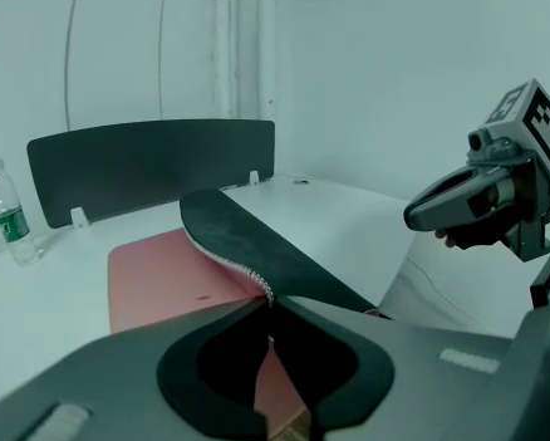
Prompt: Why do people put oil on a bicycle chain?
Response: Oil cuts down friction and helps keep the chain from wearing out and rusting.

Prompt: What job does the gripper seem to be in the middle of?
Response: It seems to be handling a flat, zippered item with a dark side and a pink side on a table.

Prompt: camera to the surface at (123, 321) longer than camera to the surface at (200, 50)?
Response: no

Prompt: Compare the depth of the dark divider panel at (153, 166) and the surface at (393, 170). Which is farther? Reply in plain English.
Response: The surface at (393, 170).

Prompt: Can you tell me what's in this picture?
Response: A gripper is at a white table with a dark and pink zippered item on it, with a dark panel behind, a plastic bottle at the left and another gripper-like device with a black-and-white marker at the right.

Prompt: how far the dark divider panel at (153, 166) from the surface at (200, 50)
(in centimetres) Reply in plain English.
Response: Looks like 46.7 cm.

